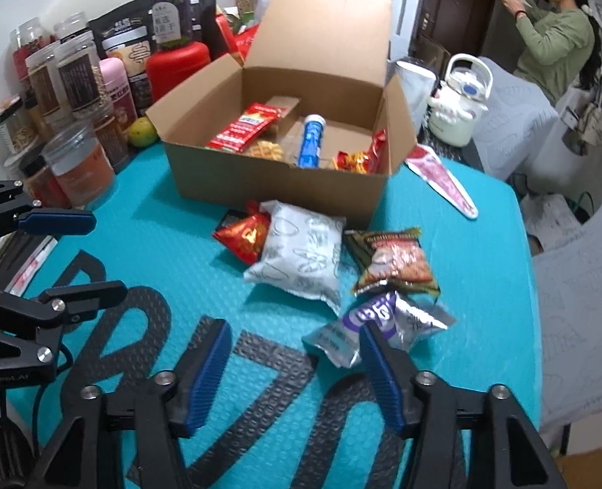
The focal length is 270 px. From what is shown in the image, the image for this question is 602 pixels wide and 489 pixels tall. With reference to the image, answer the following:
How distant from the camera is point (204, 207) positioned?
0.301m

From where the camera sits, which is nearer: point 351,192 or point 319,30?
point 351,192

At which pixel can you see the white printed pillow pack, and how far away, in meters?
(302,256), 0.217 meters

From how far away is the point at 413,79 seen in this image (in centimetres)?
39.1

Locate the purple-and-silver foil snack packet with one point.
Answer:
(406, 323)

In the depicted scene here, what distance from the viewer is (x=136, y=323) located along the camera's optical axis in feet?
0.690

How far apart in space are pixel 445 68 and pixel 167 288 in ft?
3.633

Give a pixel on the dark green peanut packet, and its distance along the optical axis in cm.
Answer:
(394,260), 21.7 cm

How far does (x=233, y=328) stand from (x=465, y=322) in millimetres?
230

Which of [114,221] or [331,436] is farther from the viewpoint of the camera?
[114,221]

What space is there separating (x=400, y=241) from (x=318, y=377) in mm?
137

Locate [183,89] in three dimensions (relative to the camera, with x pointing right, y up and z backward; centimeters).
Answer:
(-14.1, 19.0, -26.7)

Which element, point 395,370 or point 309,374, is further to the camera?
point 309,374

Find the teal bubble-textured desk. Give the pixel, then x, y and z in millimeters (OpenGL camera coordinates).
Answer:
(178,251), at (-129, -7, -263)

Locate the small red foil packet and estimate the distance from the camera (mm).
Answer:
(243, 233), 244 mm

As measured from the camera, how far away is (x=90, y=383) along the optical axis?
0.544 ft

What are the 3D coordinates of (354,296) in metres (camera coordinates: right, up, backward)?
(0.051, -0.049, -0.247)

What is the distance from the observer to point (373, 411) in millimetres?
183

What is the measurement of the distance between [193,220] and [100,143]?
200mm

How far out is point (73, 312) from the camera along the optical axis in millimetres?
90

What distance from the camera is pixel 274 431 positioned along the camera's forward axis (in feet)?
0.557

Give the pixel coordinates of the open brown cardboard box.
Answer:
[278, 182]

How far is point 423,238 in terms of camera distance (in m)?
0.296
